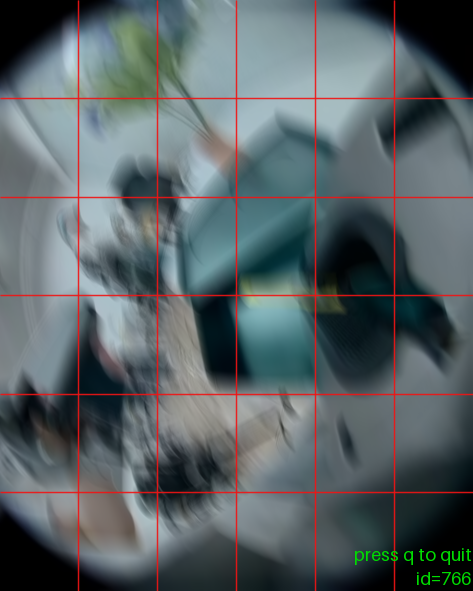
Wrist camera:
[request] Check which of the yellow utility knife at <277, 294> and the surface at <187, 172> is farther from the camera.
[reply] The surface at <187, 172> sits farther back.
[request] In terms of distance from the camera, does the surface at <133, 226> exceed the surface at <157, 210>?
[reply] Yes.
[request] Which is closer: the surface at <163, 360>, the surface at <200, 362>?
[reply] The surface at <200, 362>, by the look of it.
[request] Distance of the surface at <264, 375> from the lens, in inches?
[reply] It's roughly 5.9 inches from the lens.
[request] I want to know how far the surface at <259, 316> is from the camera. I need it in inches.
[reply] Roughly 7.4 inches.
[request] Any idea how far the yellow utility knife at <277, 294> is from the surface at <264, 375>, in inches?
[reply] It comes to 3.9 inches.
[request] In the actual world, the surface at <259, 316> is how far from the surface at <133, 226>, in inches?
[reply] Roughly 124.2 inches.
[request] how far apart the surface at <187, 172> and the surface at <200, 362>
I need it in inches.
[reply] Just about 79.8 inches.
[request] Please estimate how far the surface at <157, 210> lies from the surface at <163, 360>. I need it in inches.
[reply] ~94.7 inches
